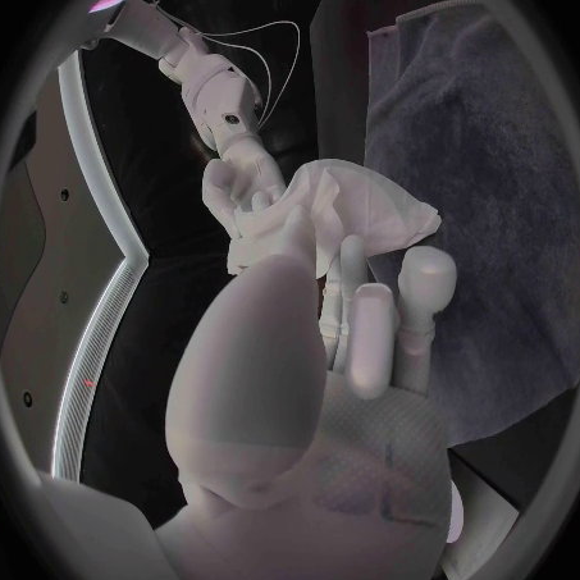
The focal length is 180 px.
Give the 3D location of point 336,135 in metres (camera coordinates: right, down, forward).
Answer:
(0.108, -0.296, 0.342)

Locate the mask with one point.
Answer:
[354,218]

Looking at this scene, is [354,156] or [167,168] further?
[167,168]

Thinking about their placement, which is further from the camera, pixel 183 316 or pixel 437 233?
pixel 183 316

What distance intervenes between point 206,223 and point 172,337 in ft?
2.29

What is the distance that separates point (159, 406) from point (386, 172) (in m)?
0.99

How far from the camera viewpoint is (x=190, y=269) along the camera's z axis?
108.8 centimetres

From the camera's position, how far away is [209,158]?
0.87 metres

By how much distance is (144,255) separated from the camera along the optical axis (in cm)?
121.0

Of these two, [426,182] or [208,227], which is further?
[208,227]

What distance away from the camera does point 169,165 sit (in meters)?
0.87

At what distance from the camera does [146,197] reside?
98.3 cm

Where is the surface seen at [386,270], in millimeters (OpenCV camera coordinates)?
(140, -22, 229)

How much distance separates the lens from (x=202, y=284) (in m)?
0.98

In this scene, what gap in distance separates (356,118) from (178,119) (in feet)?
3.41

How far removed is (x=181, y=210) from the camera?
1.08m

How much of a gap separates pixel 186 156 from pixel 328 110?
3.096ft

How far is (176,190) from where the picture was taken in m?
0.98
